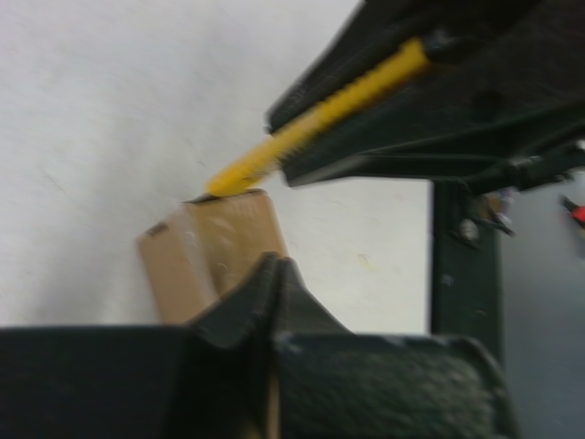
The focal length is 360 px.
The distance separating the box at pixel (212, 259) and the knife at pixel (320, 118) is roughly 9 centimeters.
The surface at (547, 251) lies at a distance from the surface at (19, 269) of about 73 centimeters.
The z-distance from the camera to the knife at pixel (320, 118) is 13 centimeters.
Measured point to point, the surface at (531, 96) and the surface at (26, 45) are 29 centimeters apart.
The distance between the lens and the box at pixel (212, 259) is 18 centimeters.
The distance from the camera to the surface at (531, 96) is 7 centimeters.
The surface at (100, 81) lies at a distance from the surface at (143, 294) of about 15 centimeters.
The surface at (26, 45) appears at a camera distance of 23 centimeters.
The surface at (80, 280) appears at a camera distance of 22 centimeters.
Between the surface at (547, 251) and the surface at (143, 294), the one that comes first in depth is the surface at (143, 294).
